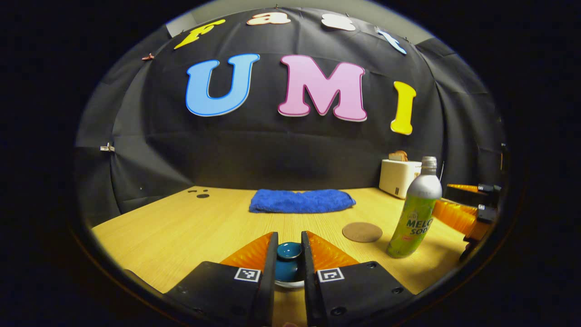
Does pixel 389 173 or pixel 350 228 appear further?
pixel 389 173

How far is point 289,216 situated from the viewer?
39.3 centimetres

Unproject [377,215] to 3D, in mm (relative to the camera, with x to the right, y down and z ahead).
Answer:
(264, 162, 357)

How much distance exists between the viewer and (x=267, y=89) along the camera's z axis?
1.583ft

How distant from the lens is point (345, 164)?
597 millimetres

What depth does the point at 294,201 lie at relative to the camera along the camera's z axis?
0.45 metres

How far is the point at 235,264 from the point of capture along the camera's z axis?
75 mm

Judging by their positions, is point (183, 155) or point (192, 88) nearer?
point (192, 88)

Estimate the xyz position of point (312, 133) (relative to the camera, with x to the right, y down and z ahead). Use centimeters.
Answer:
(9.0, -15.5, 54.6)

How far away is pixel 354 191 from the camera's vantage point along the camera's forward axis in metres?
0.61

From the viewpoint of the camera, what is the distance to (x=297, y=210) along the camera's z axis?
1.366 feet

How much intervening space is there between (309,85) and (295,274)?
0.61 m

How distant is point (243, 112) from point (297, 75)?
27.7cm

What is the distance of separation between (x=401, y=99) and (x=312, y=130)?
0.50 m

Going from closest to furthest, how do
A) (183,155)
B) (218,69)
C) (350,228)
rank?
(350,228) < (218,69) < (183,155)

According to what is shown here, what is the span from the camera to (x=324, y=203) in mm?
441

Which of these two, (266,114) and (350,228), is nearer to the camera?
(350,228)

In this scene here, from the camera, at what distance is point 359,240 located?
0.818ft

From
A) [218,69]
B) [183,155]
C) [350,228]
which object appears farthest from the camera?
[183,155]

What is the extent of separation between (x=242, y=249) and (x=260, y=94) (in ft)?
1.84

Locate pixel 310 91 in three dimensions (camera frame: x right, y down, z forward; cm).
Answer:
(8.0, -33.8, 48.4)

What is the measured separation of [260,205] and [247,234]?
0.14 meters

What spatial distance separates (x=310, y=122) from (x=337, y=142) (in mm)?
143
